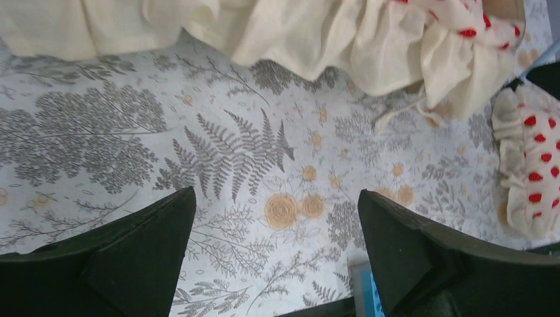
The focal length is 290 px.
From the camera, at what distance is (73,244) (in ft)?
0.25

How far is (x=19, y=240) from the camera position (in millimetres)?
242

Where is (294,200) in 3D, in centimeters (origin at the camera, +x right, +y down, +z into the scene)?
(1.7, 4.9, 34.0)

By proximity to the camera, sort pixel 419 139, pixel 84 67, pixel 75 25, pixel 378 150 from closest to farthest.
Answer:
pixel 75 25, pixel 84 67, pixel 378 150, pixel 419 139

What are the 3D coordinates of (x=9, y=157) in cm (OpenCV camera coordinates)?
(-23.1, -0.1, 24.6)

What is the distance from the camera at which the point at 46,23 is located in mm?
183

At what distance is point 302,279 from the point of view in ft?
1.09

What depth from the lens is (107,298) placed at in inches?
2.96

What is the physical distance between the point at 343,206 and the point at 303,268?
0.09 metres

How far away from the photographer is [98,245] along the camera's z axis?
0.08 metres

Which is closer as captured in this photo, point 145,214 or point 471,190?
point 145,214

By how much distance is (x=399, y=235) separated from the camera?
0.325 feet

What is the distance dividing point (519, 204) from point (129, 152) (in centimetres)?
56.4

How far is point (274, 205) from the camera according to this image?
33.0 cm

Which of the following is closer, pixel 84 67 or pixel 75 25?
pixel 75 25

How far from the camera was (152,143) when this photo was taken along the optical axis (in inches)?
11.38

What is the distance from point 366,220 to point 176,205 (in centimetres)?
8.7

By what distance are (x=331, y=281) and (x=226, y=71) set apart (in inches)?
10.82

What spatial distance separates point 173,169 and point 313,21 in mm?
191

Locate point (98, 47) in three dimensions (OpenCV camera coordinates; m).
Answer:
(-0.123, -0.075, 0.196)

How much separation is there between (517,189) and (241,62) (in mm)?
486

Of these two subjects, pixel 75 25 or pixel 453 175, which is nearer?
pixel 75 25

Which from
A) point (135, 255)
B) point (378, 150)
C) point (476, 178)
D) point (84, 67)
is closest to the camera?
point (135, 255)
